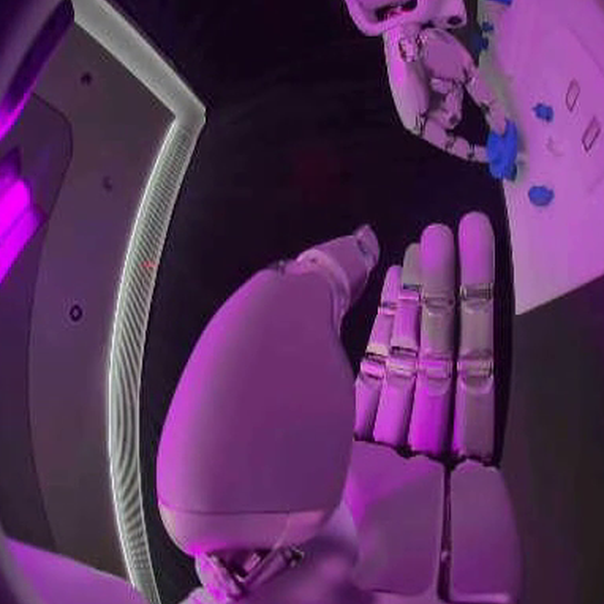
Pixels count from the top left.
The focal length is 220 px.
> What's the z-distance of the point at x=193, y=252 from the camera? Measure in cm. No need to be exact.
Around 109 centimetres.
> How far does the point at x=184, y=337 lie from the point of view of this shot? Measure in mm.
It's about 978 millimetres away.
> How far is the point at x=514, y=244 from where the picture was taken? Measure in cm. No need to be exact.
Somewhere near 21 centimetres.
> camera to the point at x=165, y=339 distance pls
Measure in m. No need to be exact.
The camera is 1.06 metres from the point at x=165, y=339.
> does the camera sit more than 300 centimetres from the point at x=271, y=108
No.
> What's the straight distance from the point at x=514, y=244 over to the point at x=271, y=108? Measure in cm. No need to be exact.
129 centimetres or so.
